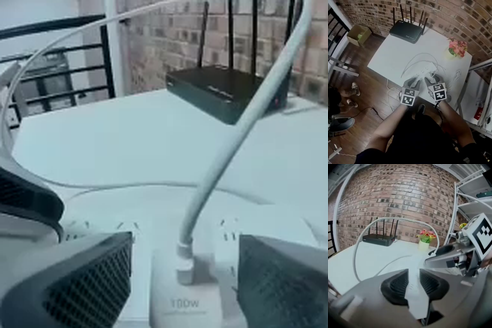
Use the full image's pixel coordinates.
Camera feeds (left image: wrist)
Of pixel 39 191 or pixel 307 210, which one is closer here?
pixel 39 191

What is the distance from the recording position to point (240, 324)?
13.6 centimetres

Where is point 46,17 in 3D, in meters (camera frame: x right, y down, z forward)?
(-2.379, -2.733, 3.635)

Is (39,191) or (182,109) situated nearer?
(39,191)

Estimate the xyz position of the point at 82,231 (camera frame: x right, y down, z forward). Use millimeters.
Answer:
(-80, 66, 219)

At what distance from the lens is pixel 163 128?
15.05 inches

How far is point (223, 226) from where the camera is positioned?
206mm

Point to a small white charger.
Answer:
(187, 309)

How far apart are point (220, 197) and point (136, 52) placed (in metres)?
1.508

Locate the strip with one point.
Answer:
(104, 234)

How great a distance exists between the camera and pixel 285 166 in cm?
27.3

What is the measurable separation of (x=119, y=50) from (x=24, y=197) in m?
1.570

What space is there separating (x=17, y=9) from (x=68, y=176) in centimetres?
502.8

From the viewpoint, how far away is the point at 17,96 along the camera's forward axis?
1265 millimetres

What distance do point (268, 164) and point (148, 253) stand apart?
0.188 m

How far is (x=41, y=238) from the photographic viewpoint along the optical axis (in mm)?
109

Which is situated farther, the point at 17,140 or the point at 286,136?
the point at 17,140

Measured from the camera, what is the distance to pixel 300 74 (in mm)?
437

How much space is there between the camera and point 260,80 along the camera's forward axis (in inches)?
17.11
